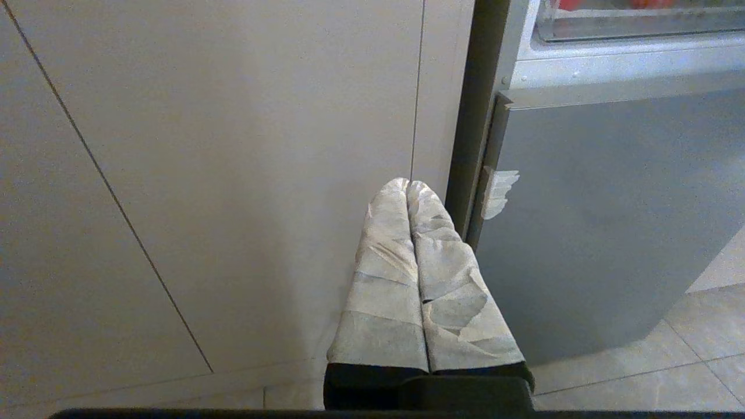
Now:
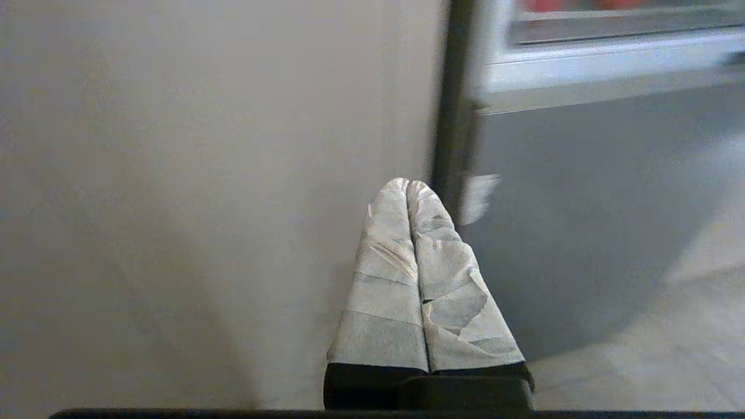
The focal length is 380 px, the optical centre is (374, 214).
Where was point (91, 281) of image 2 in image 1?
[122, 261]
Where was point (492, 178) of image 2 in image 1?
[513, 175]
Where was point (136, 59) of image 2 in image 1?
[174, 48]
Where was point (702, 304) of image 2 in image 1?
[727, 314]
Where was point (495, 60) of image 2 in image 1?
[522, 57]
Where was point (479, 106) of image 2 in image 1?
[503, 101]
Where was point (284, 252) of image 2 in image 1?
[304, 241]
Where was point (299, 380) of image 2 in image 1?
[313, 369]
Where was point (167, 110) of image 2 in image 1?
[200, 98]
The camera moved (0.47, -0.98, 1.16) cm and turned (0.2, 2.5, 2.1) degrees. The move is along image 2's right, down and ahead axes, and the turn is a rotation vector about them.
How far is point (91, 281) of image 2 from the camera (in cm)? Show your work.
In image 1: (122, 261)
Lens distortion: small
Without the rotation = (122, 261) rotated by (-0.2, -2.5, -2.1) degrees = (99, 274)
Shift in x = 99 − 91 = 8 px, too small to triangulate
Depth ≈ 58.1 cm
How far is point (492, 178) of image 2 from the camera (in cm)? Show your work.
In image 1: (513, 175)
Lens distortion: small
Without the rotation = (513, 175) rotated by (-0.2, -2.5, -2.1) degrees = (493, 172)
Shift in y = 172 − 178 = -6 px, too small to triangulate
Depth ≈ 56.9 cm
